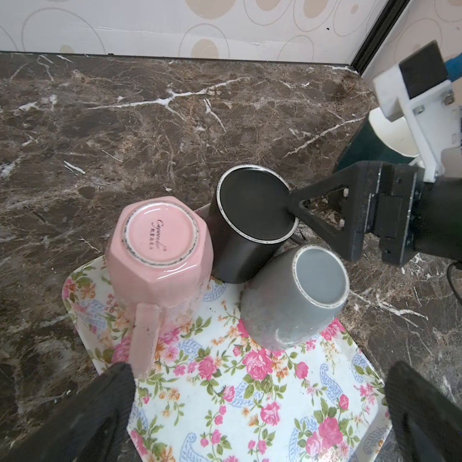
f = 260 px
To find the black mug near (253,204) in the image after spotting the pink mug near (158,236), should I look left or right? Right.
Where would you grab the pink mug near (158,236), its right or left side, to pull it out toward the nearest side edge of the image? Left.
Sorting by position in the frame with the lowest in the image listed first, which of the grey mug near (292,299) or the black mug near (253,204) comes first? The grey mug.
